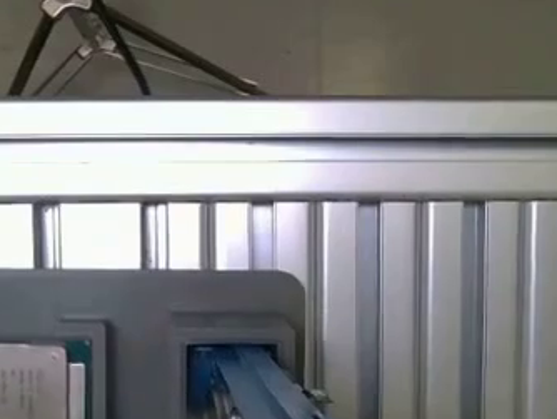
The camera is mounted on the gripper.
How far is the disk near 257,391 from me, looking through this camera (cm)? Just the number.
17.9
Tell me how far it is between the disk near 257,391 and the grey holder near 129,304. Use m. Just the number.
0.075
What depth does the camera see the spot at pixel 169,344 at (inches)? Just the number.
9.0
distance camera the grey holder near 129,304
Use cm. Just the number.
23.5
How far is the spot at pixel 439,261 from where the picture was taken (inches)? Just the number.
10.3
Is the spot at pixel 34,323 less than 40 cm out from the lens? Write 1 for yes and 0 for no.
1
